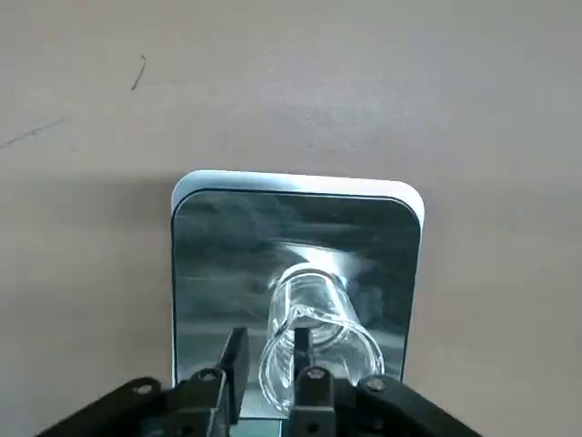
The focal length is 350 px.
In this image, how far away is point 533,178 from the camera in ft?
0.73

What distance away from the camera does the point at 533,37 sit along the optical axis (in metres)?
0.21

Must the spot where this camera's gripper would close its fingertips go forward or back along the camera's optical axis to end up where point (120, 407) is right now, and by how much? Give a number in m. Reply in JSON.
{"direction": "back", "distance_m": 0.061}

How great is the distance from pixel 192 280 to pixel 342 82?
0.15 metres

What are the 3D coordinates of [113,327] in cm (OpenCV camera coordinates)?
(-12.0, 7.2, 23.4)

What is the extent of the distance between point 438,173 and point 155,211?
0.589 ft

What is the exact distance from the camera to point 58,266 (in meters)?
0.23

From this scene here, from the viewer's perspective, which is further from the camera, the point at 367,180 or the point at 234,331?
the point at 367,180

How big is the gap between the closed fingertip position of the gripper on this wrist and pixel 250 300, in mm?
52

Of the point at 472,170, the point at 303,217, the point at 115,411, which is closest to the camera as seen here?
the point at 115,411

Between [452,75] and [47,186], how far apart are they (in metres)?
0.26

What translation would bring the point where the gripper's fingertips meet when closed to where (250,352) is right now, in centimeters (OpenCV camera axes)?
(-1.6, 2.5, 5.5)

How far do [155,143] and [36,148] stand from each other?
7.2 cm

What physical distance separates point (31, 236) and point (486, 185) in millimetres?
291

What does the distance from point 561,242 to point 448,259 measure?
75 millimetres

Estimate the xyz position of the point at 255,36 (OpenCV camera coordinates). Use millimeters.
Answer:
(-21, -106, 203)

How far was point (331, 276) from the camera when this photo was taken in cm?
20.2

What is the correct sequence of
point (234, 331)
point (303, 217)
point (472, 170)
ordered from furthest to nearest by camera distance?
point (472, 170), point (303, 217), point (234, 331)

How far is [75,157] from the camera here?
8.40 inches

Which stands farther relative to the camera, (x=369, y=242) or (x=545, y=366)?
(x=545, y=366)

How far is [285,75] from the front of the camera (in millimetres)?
207

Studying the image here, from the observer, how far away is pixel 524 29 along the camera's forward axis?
206 mm

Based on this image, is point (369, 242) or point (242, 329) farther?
point (369, 242)

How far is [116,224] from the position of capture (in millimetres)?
222

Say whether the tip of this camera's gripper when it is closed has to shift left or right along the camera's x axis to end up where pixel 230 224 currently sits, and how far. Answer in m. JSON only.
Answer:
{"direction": "left", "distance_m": 0.026}

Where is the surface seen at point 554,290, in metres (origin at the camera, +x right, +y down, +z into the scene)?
(0.177, 0.048, 0.236)

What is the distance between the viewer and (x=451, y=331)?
9.45 inches
